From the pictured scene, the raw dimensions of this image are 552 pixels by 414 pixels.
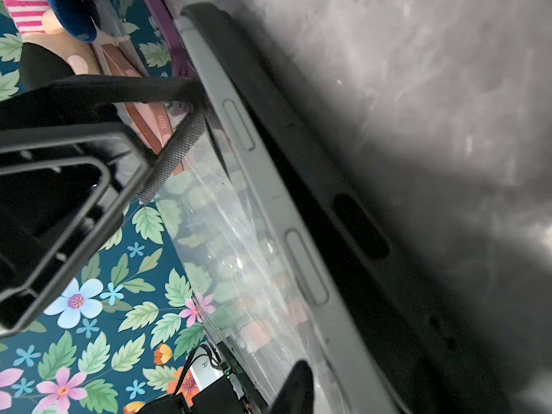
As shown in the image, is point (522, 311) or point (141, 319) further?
point (141, 319)

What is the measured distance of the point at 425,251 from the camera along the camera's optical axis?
8.2cm

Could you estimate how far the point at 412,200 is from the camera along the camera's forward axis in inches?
3.11

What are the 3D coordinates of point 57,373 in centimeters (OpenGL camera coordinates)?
(-39.0, -28.6, -78.8)

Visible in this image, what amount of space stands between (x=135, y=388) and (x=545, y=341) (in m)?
0.900

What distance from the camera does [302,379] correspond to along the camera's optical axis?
0.281ft

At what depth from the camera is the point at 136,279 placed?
816mm

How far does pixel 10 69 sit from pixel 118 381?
1.929ft

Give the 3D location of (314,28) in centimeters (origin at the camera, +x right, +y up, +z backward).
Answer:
(1.0, 4.3, -8.5)

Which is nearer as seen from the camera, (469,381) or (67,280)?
(469,381)

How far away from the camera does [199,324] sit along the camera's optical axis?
869mm

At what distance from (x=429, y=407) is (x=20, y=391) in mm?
881

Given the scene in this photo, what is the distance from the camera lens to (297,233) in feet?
0.282

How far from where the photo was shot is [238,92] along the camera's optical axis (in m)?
0.107

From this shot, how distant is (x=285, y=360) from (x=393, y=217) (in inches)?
8.41

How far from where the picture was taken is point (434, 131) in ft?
0.212

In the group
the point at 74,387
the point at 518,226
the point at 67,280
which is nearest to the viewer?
the point at 518,226
